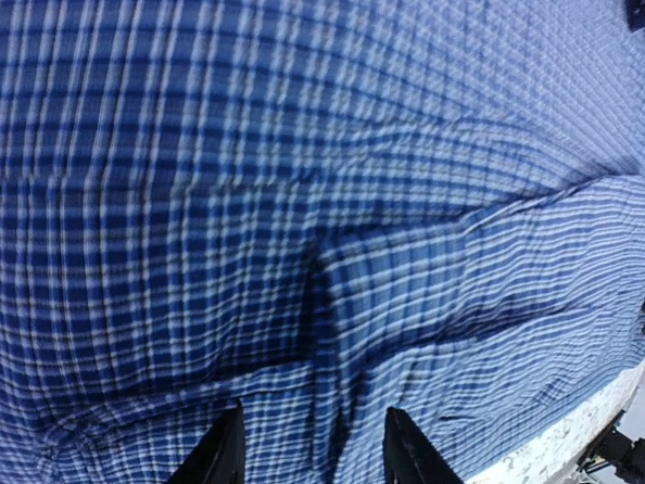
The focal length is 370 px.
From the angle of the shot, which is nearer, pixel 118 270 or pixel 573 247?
pixel 118 270

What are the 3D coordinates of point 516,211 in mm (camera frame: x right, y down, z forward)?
(83, -13, 143)

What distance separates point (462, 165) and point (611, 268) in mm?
191

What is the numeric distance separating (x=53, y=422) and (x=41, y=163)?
0.07 m

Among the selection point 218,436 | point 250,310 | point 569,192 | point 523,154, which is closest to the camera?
point 218,436

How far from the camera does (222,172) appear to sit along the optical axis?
81 mm

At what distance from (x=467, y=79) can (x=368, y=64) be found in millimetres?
45

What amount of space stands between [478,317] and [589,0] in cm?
18.4

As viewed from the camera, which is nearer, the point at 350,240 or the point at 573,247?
the point at 350,240

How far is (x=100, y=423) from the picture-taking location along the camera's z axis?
0.08 m

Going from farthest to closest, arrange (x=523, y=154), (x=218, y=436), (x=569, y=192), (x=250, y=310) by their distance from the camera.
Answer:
(x=569, y=192) → (x=523, y=154) → (x=250, y=310) → (x=218, y=436)

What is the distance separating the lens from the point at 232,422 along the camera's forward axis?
3.26 inches

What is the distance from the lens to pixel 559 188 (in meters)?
0.16

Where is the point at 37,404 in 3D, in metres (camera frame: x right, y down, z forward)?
(-0.077, 0.045, 0.073)

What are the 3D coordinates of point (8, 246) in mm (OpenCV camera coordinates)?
(-72, 1, 64)

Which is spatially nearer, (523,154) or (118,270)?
(118,270)

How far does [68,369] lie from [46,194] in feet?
0.15

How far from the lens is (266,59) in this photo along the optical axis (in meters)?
0.08

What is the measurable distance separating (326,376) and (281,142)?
0.07m

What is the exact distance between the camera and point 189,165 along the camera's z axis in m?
0.08

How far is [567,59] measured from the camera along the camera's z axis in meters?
0.14

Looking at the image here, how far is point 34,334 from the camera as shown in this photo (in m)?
0.07

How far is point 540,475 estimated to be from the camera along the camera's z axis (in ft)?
1.15
